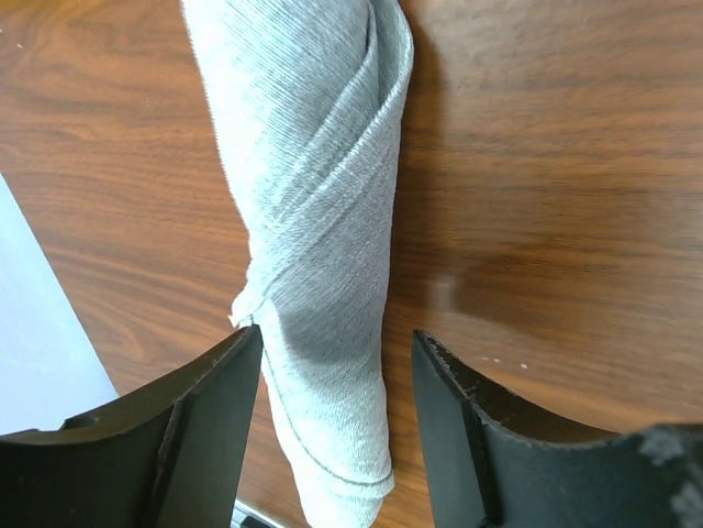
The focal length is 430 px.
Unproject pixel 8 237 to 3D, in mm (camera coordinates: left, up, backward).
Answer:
(297, 26, -358)

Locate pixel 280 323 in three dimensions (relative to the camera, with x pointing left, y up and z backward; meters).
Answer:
(0.027, -0.019, -0.146)

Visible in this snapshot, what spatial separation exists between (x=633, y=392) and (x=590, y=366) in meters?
0.015

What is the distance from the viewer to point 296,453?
0.614 feet

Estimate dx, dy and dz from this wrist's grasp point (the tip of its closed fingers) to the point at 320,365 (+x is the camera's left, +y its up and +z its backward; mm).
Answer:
(6, -12, -10)

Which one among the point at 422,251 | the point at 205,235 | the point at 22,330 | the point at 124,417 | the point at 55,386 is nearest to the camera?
the point at 124,417

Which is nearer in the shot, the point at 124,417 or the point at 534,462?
the point at 534,462

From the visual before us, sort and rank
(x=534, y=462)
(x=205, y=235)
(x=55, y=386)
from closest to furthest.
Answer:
(x=534, y=462), (x=205, y=235), (x=55, y=386)

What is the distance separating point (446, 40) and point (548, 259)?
7.3 cm

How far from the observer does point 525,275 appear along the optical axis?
142mm

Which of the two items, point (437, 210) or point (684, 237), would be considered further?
point (437, 210)

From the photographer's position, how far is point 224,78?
0.376ft

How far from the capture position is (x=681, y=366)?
0.425 feet

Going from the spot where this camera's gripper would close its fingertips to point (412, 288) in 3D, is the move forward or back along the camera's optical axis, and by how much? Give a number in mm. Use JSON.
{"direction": "forward", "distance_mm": 22}

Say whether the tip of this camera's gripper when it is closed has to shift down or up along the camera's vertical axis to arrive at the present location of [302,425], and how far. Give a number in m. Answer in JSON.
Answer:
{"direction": "down", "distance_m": 0.040}

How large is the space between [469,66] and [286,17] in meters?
0.052

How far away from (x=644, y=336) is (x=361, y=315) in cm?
9.0

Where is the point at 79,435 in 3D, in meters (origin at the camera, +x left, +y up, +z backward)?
(0.040, -0.024, -0.061)

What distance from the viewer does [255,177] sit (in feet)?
0.411

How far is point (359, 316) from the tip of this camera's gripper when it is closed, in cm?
1.2

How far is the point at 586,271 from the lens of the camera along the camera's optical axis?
0.131 meters

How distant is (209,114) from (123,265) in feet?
0.522

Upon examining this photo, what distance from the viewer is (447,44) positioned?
0.398 ft

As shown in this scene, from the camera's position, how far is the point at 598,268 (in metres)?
0.129

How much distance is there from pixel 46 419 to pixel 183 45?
413 millimetres

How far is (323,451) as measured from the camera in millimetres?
182

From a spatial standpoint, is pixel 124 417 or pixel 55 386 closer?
pixel 124 417
